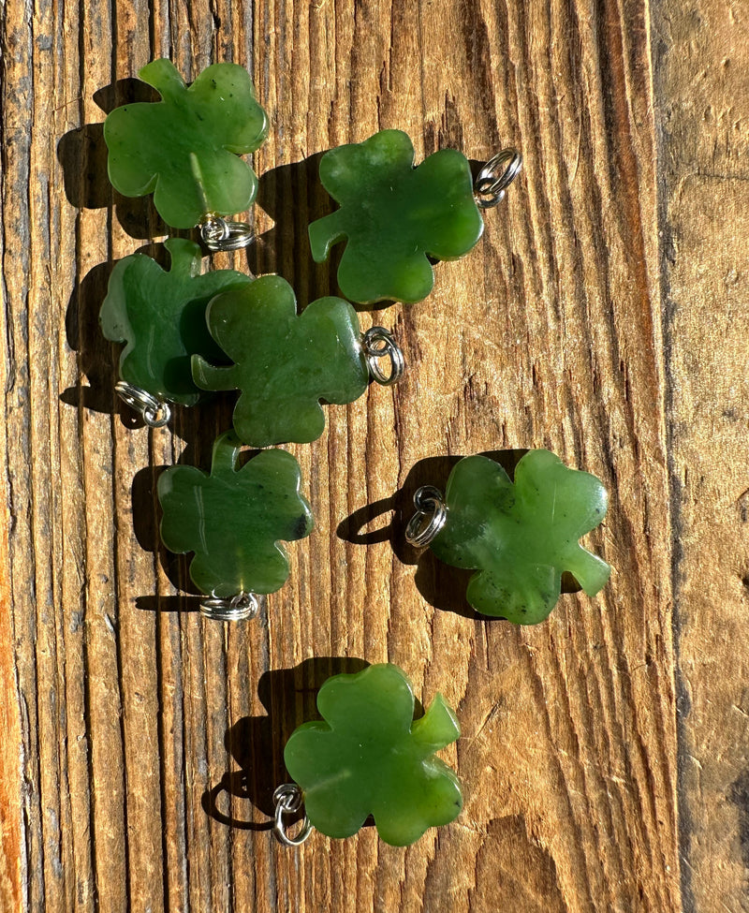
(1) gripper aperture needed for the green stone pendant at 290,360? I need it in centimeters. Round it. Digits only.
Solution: 2
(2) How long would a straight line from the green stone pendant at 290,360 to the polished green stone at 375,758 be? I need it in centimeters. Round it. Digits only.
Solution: 5
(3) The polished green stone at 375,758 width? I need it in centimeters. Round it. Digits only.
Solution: 2
